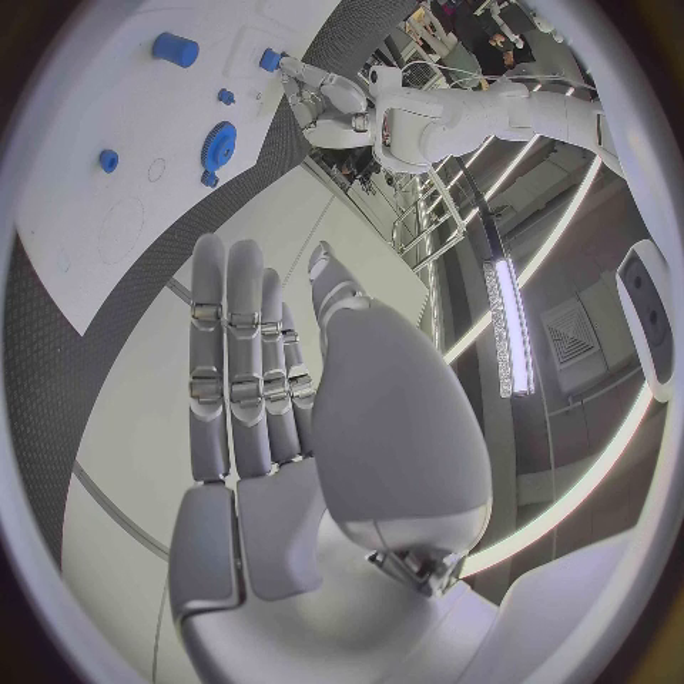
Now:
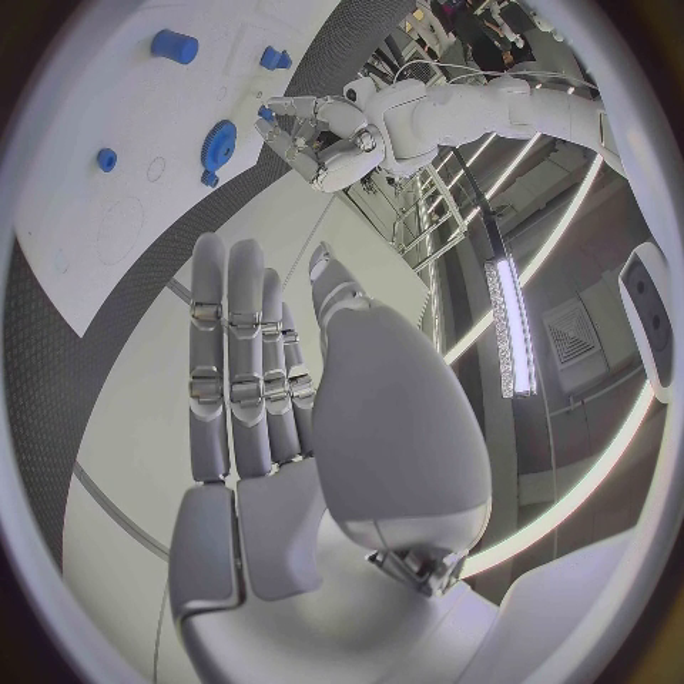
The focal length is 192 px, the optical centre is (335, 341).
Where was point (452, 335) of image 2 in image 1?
[451, 335]
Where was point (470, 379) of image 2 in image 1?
[470, 379]
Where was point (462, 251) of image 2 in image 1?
[461, 251]
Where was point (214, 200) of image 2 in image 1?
[214, 200]
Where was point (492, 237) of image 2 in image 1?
[490, 237]
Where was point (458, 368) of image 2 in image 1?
[457, 368]
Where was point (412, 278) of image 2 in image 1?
[411, 278]
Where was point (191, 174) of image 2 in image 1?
[191, 175]
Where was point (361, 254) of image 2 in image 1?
[360, 254]
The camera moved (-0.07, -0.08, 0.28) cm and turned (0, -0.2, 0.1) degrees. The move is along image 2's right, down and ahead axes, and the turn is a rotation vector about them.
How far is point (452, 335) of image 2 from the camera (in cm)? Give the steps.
In image 1: (451, 335)
Lens distortion: too large to triangulate
Depth ≈ 195.4 cm
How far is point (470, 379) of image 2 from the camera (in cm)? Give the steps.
In image 1: (470, 379)
Lens distortion: too large to triangulate
Depth ≈ 163.0 cm
